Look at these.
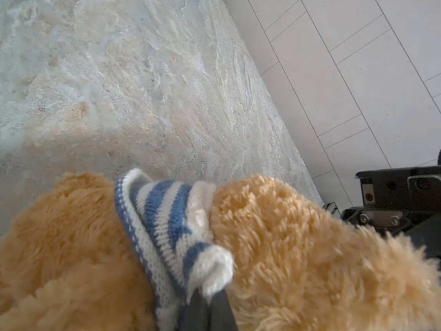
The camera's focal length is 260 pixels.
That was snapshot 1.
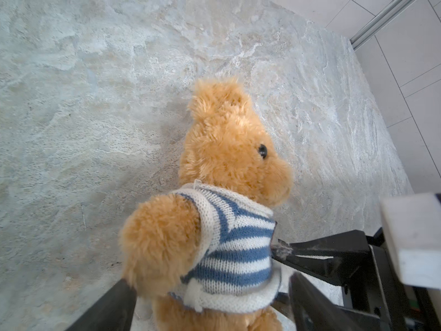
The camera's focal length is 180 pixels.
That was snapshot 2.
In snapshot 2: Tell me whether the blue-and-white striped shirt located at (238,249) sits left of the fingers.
No
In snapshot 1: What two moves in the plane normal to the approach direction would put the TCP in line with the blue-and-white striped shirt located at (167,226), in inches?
The offset is 0.7 inches to the left and 0.2 inches up.
